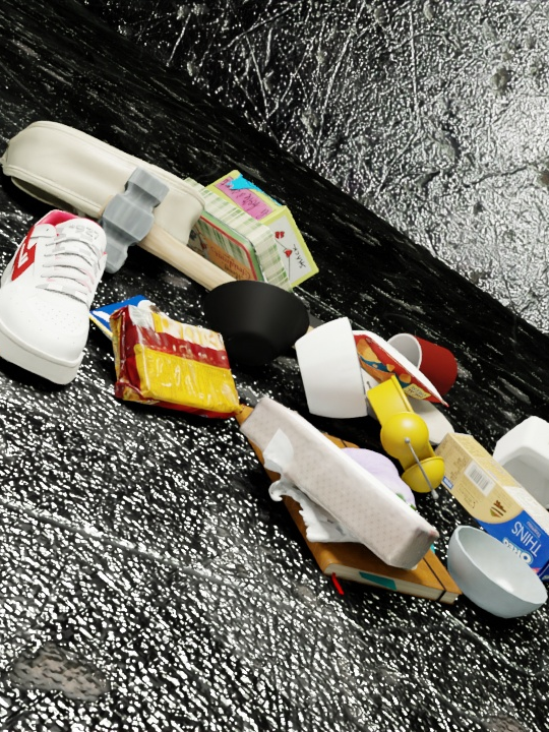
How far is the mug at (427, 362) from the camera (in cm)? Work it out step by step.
Endpoints: (394, 335), (449, 391)
True size ≈ 10.7 cm
Size in pixels = √((449 - 394)² + (391 - 335)²) = 78 px
Focal length ≈ 930 px
Distance from the camera = focal length · true size / size in pixels = 930 · 10.7 / 78 = 127.6 cm
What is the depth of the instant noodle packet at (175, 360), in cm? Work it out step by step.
Endpoints: (114, 390), (236, 389)
True size ≈ 11.4 cm
Size in pixels = √((236 - 114)² + (390 - 389)²) = 122 px
Distance from the camera = focal length · true size / size in pixels = 930 · 11.4 / 122 = 86.9 cm
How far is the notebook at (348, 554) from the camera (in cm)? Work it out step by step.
Endpoints: (320, 434), (450, 604)
True size ≈ 20.3 cm
Size in pixels = √((450 - 320)² + (604 - 434)²) = 214 px
Distance from the camera = focal length · true size / size in pixels = 930 · 20.3 / 214 = 88.2 cm
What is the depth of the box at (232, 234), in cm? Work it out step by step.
Endpoints: (188, 178), (289, 289)
True size ≈ 19.8 cm
Size in pixels = √((289 - 188)² + (289 - 178)²) = 150 px
Distance from the camera = focal length · true size / size in pixels = 930 · 19.8 / 150 = 122.8 cm
